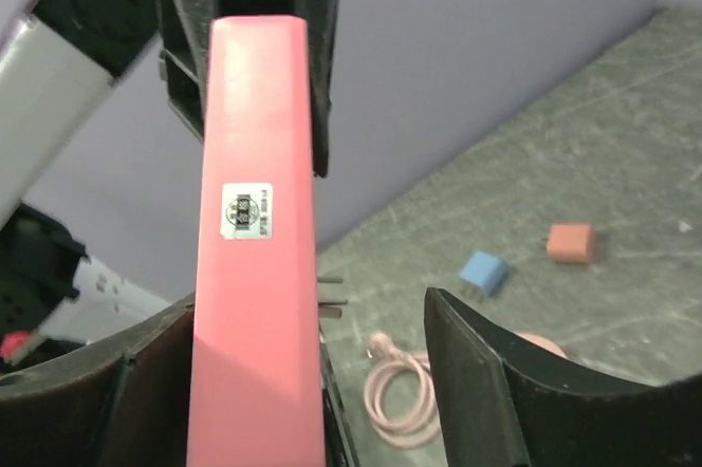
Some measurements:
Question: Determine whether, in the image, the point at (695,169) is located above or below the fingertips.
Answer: Above.

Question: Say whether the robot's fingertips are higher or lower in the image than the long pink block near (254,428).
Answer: Higher.

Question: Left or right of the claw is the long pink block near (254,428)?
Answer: Left.

